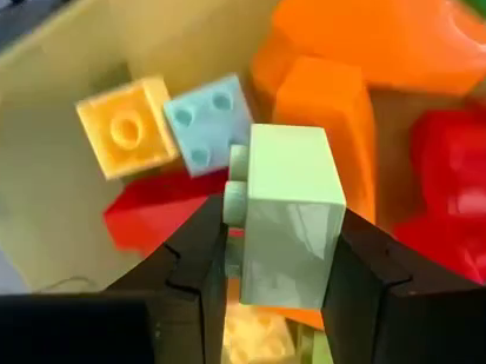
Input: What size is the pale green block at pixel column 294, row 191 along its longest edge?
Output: About 43 millimetres
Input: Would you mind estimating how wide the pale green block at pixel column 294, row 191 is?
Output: About 19 millimetres
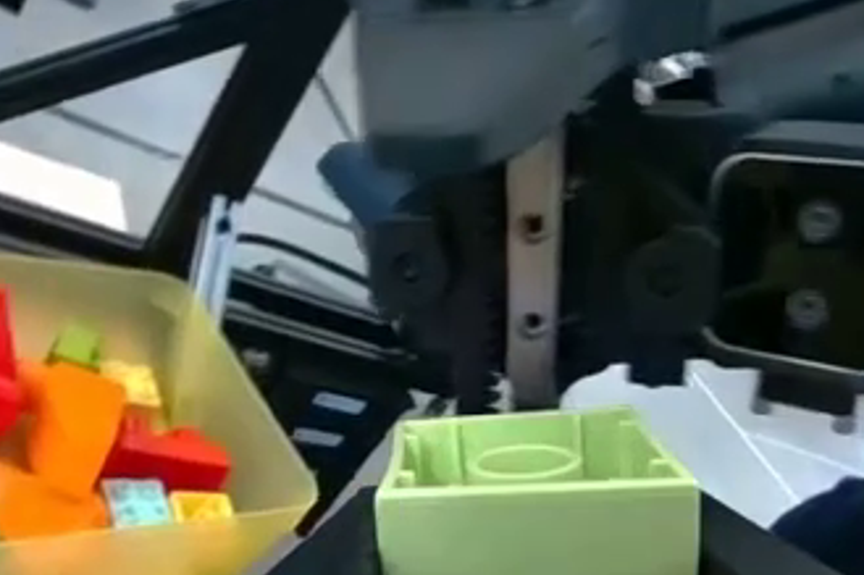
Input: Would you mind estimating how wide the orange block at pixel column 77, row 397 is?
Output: About 39 millimetres
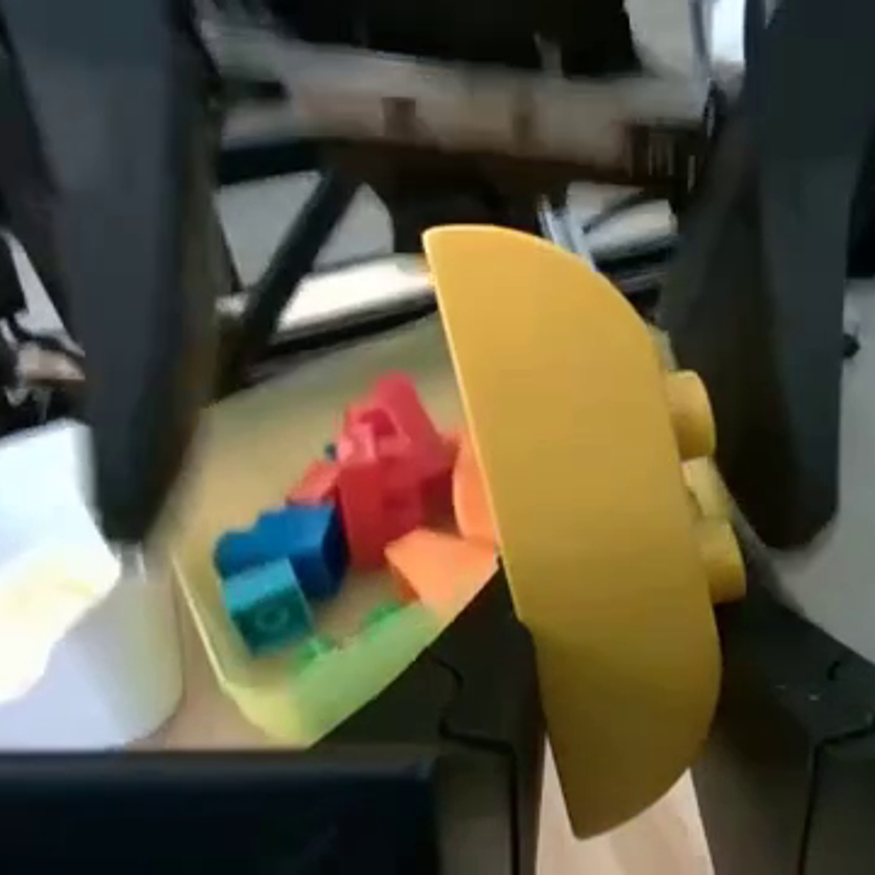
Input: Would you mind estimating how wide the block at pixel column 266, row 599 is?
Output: About 31 millimetres
